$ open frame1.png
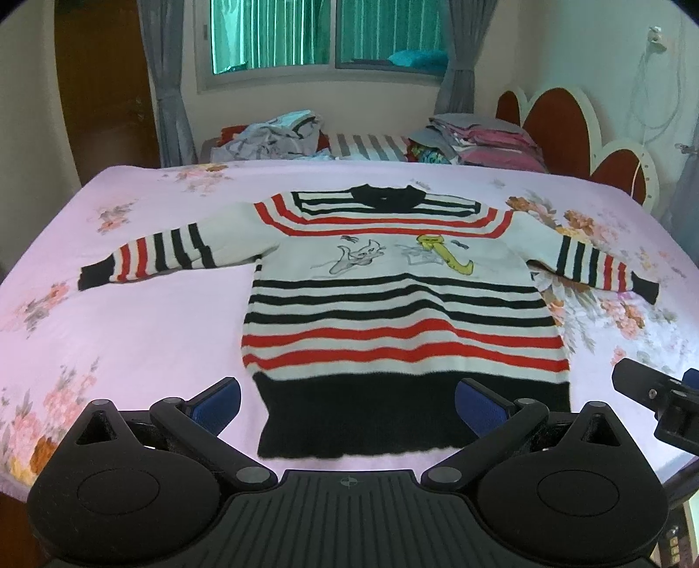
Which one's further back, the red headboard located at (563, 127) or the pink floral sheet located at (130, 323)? The red headboard.
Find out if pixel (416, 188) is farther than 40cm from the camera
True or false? True.
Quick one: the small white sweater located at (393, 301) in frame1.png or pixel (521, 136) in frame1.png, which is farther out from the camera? Pixel (521, 136) in frame1.png.
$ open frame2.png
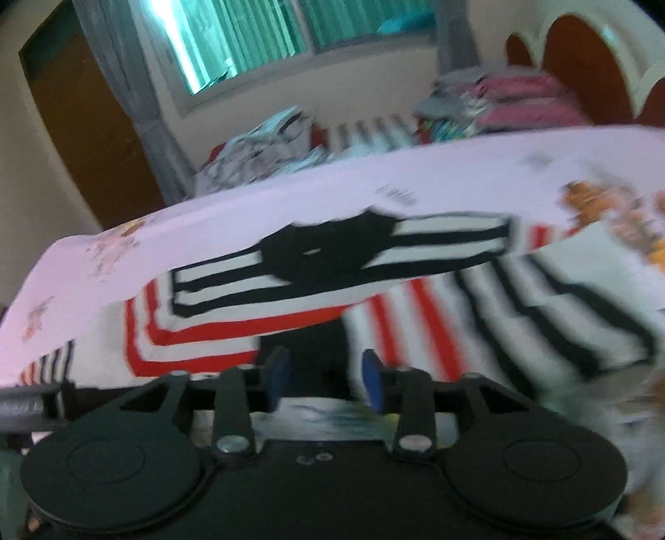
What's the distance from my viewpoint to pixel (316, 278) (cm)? 30.1cm.
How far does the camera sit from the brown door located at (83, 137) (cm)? 151.9cm.
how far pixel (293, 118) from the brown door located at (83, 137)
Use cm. 163.7cm.
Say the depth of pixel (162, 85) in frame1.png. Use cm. 142.0cm.
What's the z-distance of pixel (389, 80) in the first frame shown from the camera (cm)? 171.8cm.
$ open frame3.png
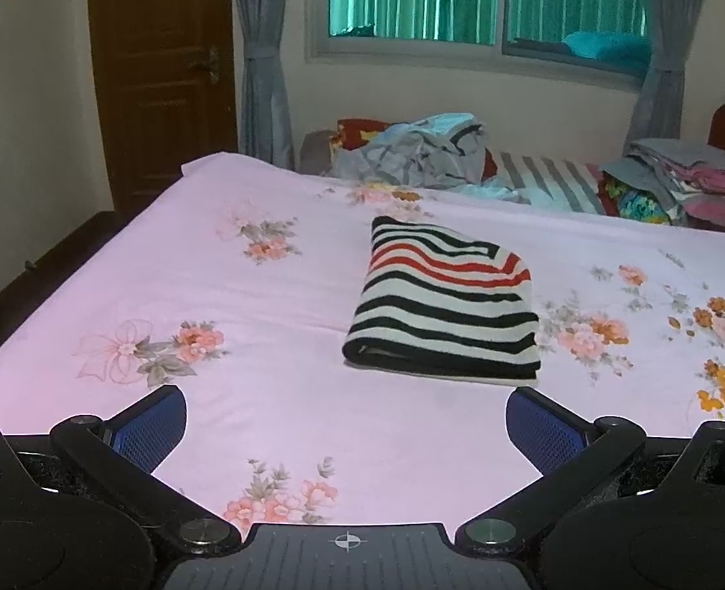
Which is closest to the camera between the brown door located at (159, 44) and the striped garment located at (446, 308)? The striped garment.
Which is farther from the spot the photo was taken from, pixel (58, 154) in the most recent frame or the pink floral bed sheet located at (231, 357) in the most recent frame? Pixel (58, 154) in the most recent frame.
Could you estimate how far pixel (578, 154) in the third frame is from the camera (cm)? 206.9cm.
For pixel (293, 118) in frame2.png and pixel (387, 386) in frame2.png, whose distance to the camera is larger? Pixel (293, 118) in frame2.png.
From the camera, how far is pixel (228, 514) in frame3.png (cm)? 37.8cm.
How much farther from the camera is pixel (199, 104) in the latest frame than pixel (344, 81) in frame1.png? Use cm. 42.1cm.
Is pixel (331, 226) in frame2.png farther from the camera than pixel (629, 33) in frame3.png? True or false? False.
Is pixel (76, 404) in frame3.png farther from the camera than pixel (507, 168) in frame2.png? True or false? True.
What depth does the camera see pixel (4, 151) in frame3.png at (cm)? 169.2cm.
